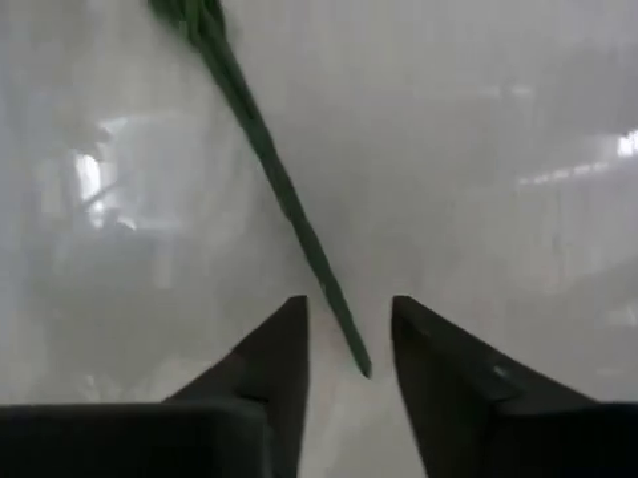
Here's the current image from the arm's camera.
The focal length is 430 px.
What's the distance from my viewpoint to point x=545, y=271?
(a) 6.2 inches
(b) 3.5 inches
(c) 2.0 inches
(a)
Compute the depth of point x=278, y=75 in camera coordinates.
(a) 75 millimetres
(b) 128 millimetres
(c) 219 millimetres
(b)
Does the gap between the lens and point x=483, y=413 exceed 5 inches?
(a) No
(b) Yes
(a)
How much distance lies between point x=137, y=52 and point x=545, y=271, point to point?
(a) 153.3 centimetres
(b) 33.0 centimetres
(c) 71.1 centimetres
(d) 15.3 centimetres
(d)
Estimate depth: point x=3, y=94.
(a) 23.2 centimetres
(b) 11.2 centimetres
(b)
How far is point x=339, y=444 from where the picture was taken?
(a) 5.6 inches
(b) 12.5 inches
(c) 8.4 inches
(a)
